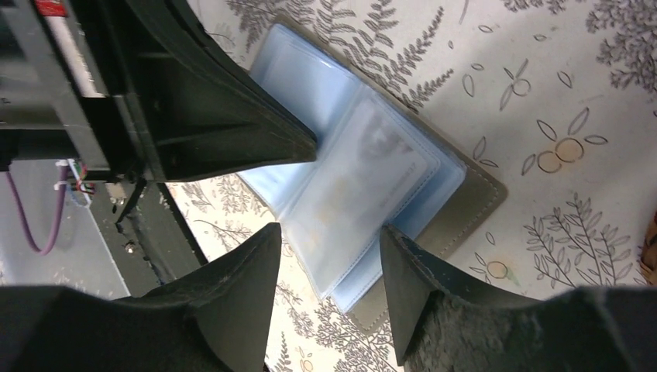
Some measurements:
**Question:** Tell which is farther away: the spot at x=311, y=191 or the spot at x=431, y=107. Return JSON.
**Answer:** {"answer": "spot at x=311, y=191"}

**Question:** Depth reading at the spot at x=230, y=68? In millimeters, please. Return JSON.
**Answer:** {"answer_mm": 159}

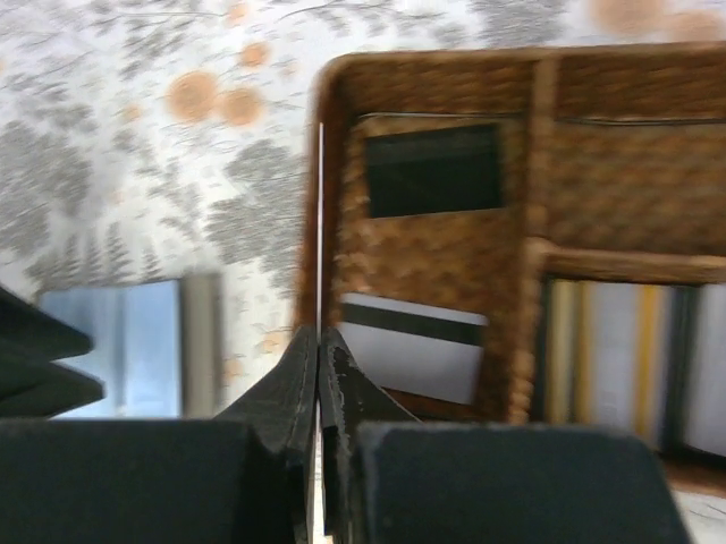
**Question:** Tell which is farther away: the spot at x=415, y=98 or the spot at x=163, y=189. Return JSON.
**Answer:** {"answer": "spot at x=163, y=189"}

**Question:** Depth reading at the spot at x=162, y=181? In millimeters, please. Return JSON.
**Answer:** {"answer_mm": 348}

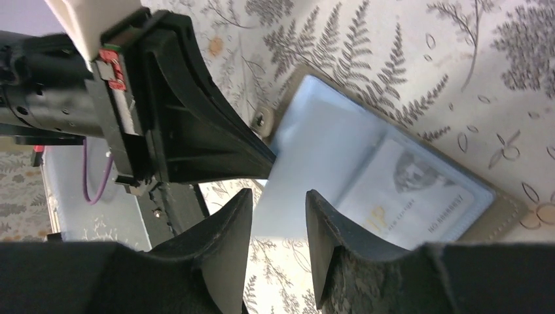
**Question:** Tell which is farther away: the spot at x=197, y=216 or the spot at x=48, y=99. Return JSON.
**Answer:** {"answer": "spot at x=197, y=216"}

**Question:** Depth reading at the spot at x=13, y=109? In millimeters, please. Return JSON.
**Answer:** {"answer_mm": 160}

